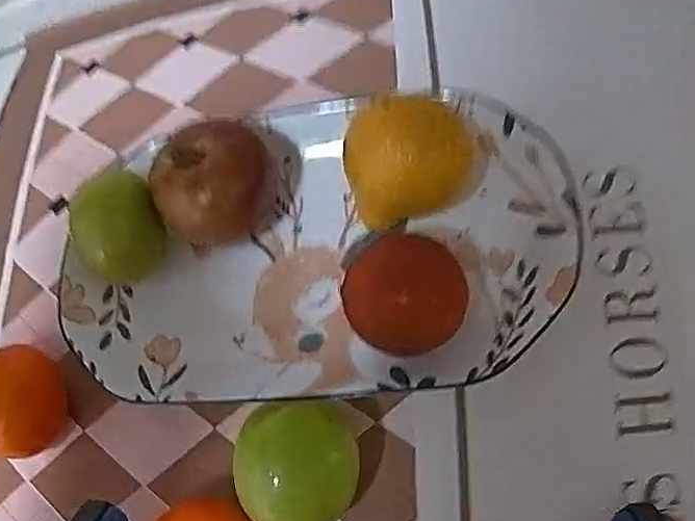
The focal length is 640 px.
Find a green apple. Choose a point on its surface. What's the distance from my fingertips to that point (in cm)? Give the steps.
Where the fingertips would meet: pixel (370, 509), depth ≈ 12.9 cm
Green apple: pixel (298, 453), depth ≈ 26.5 cm
Forward = object depth - fingertip depth = 26.5 - 12.9 = 13.6 cm
Right of the fingertips ≈ -2.9 cm
Down from the fingertips ≈ 1.4 cm
Distance = √(forward² + right² + down²) = √(13.6² + (-2.9)² + 1.4²) = 14.0 cm
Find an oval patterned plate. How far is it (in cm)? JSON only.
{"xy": [228, 322], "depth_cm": 33.4}
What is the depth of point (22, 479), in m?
0.342
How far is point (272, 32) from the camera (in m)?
0.400
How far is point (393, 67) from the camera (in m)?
0.372
